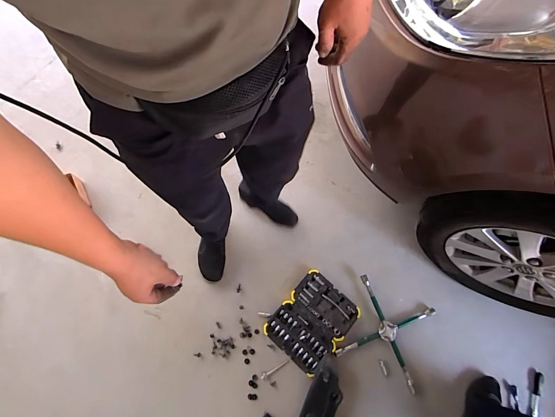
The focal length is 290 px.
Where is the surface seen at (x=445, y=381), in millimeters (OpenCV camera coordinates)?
(650, 671, 1131)

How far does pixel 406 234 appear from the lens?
3.940ft

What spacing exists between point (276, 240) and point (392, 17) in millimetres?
845

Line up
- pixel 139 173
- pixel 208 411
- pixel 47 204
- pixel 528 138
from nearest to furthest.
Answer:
pixel 47 204 → pixel 139 173 → pixel 528 138 → pixel 208 411

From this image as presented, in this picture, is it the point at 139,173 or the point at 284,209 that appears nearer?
the point at 139,173

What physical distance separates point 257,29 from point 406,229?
41.92 inches

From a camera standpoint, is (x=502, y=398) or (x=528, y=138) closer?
(x=528, y=138)

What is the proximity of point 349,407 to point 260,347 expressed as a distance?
1.372 ft

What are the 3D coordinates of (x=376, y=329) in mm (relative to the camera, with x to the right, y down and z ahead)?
(393, 481, 1162)

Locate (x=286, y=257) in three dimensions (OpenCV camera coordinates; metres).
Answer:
(0.036, 0.205, 1.214)

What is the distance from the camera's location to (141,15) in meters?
0.23

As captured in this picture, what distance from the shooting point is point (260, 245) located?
1226mm

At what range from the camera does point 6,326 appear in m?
1.07

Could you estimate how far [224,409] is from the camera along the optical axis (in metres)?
1.05

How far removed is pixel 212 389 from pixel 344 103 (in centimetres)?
114.2

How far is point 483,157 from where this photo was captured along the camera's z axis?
1003 millimetres

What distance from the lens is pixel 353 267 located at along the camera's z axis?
3.986ft

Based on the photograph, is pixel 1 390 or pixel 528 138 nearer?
pixel 528 138

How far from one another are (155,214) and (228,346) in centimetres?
61.1

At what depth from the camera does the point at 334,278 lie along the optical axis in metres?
1.20

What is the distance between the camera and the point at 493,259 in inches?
39.98

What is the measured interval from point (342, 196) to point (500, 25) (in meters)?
0.79

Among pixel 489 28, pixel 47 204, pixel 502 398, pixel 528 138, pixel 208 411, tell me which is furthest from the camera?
pixel 502 398
